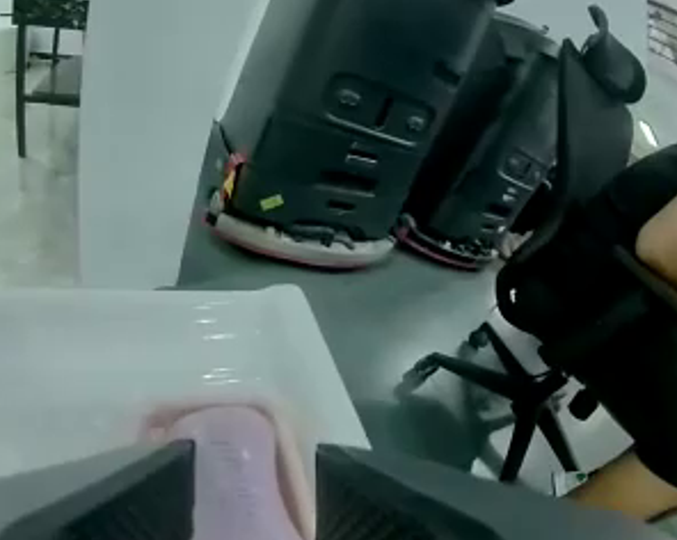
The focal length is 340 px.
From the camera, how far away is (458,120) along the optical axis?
135.2 centimetres

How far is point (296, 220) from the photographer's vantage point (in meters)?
1.02

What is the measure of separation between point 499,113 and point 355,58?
75.7 centimetres

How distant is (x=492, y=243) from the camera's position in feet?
5.72

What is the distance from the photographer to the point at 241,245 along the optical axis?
1.07 meters

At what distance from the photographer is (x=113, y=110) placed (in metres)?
0.48

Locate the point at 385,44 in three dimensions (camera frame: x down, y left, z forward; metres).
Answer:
(-0.543, -0.134, 0.779)

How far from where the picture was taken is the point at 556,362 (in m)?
0.74

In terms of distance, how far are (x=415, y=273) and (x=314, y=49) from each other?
95.8 centimetres

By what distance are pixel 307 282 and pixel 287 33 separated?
0.72m

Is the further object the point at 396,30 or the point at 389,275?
the point at 389,275

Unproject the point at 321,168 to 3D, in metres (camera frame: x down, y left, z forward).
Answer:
(-0.281, 0.041, 0.943)

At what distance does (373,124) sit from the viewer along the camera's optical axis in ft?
3.00

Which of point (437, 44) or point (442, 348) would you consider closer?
point (437, 44)

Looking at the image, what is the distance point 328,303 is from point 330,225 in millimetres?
242

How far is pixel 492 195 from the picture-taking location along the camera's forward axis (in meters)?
1.46

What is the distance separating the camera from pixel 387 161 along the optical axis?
3.352ft

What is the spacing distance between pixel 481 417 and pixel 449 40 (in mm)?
1064

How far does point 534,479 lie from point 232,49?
1.28 m

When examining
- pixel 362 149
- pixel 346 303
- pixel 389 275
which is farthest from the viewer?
pixel 389 275

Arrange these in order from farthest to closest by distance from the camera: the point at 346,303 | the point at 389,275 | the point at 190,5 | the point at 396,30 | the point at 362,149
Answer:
the point at 389,275
the point at 346,303
the point at 362,149
the point at 396,30
the point at 190,5

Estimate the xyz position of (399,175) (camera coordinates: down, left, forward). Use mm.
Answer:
(-293, -193, 1083)

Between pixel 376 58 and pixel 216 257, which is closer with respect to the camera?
pixel 376 58
